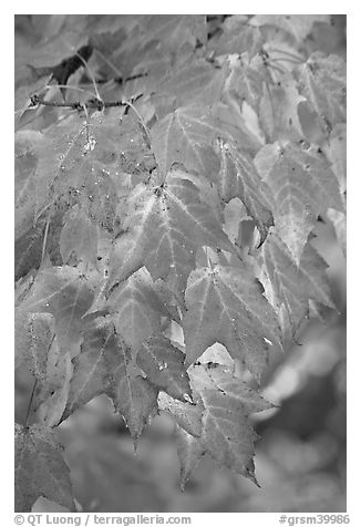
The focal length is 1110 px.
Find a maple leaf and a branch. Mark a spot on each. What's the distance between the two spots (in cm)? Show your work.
Maple leaf: pixel (165, 230), depth: about 76.0 cm
Branch: pixel (83, 105), depth: about 80.4 cm
Difference across the image: about 11.0 cm
Depth difference = 80.4 - 76.0 = 4.4 cm
Total distance = sqrt(difference across the image^2 + depth difference^2) = sqrt(11.0^2 + 4.4^2) = 11.8 cm
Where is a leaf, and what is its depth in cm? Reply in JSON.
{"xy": [111, 376], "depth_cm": 77.4}
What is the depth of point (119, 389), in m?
0.773
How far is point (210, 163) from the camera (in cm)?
78.0
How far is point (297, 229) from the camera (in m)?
0.847
